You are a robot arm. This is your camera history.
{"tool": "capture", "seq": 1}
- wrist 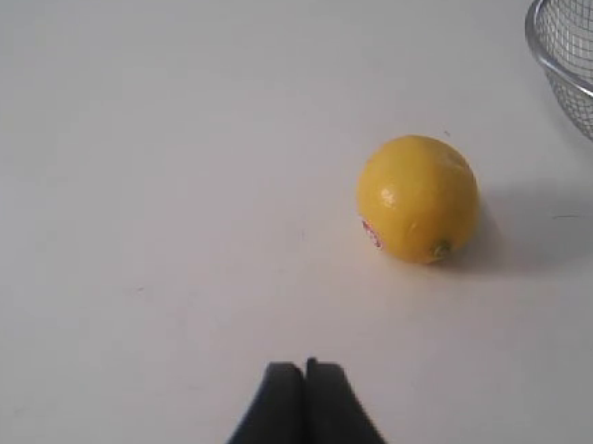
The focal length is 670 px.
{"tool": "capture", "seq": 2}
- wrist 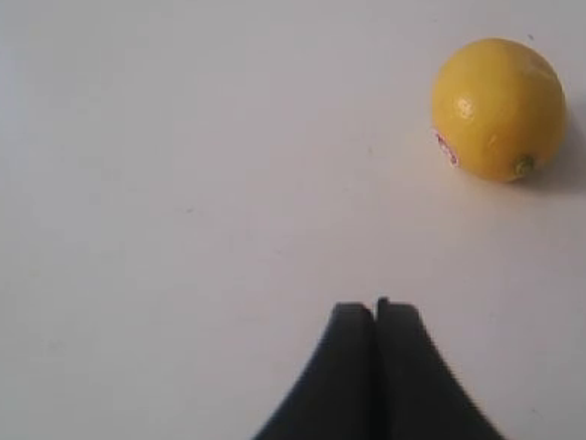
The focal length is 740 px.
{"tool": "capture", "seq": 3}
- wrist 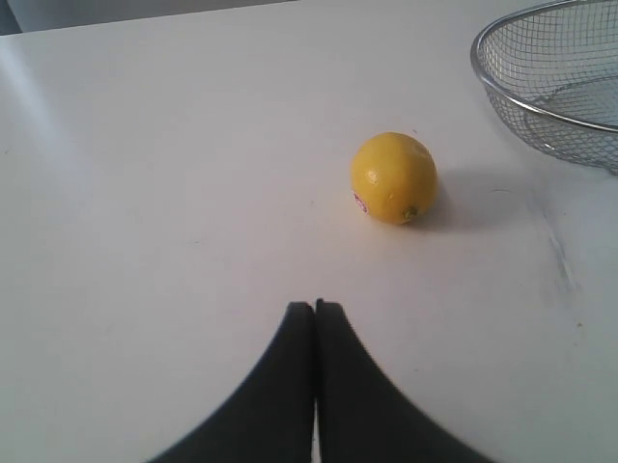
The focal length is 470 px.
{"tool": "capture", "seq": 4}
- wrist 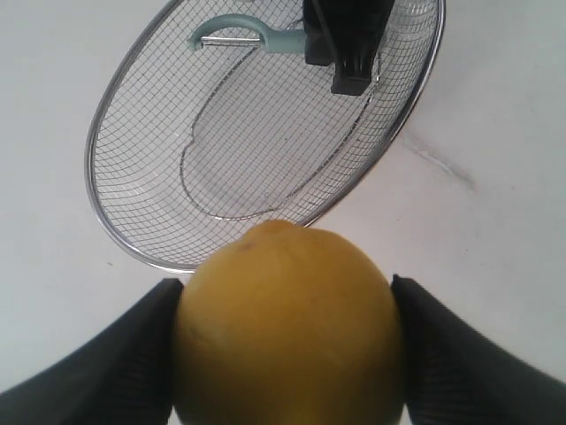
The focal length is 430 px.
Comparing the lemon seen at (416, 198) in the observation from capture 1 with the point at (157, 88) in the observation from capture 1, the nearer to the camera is the lemon seen at (416, 198) in the observation from capture 1.
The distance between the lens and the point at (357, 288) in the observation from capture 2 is 28.5 centimetres.
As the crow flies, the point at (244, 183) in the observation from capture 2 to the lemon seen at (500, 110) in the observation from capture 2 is 12.0 centimetres.
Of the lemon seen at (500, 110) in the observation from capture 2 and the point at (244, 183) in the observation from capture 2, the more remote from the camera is the point at (244, 183) in the observation from capture 2.
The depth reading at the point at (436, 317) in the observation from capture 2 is 27.0 centimetres.
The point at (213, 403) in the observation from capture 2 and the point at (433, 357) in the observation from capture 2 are 17.7 centimetres apart.
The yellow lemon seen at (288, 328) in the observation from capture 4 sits 8.7 centimetres from the camera.
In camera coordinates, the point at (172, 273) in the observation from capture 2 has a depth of 30.5 centimetres.
